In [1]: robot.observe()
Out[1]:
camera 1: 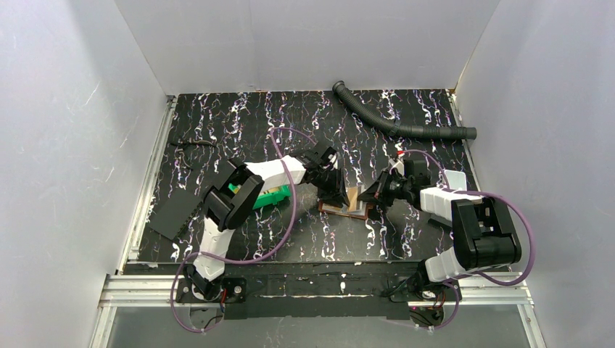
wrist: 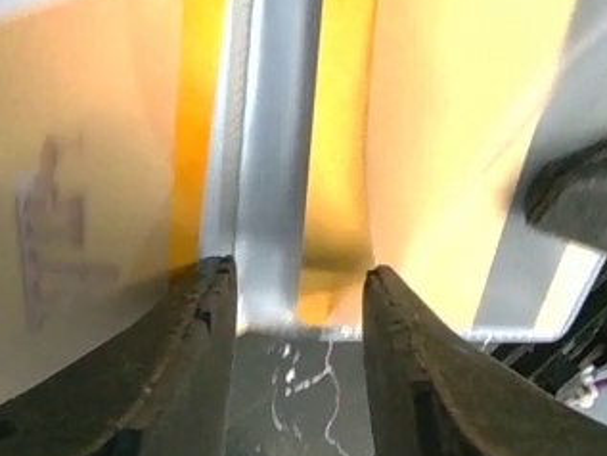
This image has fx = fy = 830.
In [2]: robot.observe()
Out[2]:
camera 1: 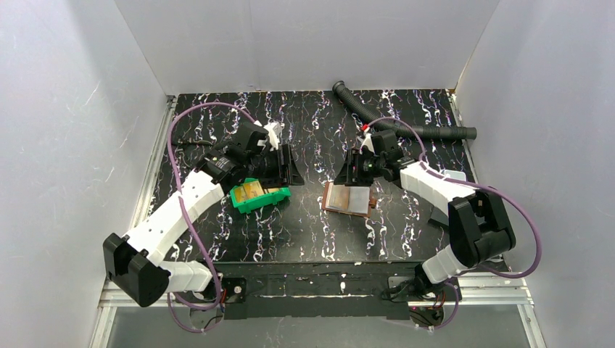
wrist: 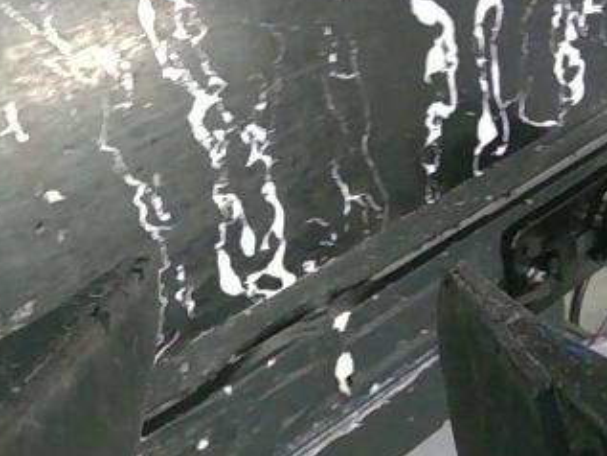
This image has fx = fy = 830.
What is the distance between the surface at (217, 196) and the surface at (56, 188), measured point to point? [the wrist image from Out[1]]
around 34 millimeters
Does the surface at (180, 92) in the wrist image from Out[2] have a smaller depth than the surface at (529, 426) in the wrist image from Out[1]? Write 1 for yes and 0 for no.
0
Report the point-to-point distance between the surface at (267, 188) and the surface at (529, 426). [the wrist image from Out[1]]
around 72 millimeters
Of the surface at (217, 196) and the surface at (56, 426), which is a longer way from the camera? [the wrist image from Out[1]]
the surface at (217, 196)
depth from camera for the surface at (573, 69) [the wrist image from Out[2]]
around 506 millimeters
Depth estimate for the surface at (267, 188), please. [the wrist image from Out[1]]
around 139 millimeters
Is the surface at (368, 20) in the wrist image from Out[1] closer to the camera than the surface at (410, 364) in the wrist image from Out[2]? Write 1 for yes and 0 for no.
1
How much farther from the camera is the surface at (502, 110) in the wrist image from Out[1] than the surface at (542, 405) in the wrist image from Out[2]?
43 millimeters
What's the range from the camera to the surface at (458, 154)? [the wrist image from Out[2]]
around 468 millimeters
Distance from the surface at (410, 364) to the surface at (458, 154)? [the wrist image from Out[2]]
around 130 millimeters
